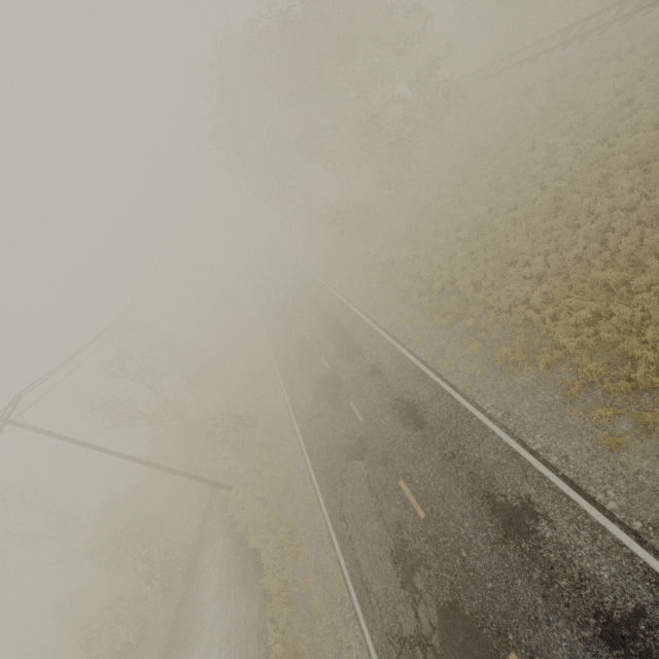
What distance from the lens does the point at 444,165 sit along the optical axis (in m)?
22.8

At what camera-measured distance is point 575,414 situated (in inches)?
367

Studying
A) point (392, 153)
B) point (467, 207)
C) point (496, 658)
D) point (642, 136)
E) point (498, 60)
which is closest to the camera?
point (496, 658)

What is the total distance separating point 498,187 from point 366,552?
17917 millimetres

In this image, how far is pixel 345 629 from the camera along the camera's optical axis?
10.7 m

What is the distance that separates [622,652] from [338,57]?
25319 millimetres

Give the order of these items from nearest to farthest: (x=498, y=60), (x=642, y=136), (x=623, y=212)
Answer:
(x=623, y=212) < (x=642, y=136) < (x=498, y=60)

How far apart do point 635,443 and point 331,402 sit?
12.1 m

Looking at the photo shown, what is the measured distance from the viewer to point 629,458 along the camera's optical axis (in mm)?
7980

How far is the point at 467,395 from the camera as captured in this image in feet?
39.6

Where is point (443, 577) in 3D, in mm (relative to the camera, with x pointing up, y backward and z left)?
(-6946, -9242, -3191)

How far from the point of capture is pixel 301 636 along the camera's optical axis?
1175 cm

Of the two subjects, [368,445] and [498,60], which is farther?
[498,60]

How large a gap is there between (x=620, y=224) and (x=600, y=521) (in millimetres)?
9881

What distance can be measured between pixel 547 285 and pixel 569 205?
4528 millimetres

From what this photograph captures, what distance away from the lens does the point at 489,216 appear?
16.4m

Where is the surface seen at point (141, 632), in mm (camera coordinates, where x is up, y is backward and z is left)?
(-16537, -17969, 10248)

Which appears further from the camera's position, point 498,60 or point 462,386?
point 498,60

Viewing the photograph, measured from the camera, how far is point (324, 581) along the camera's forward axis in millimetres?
12266

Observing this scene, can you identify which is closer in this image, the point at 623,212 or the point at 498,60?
the point at 623,212

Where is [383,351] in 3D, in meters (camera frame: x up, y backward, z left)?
(-1.13, -16.75, -2.75)

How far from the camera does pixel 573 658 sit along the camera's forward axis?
6.75 metres
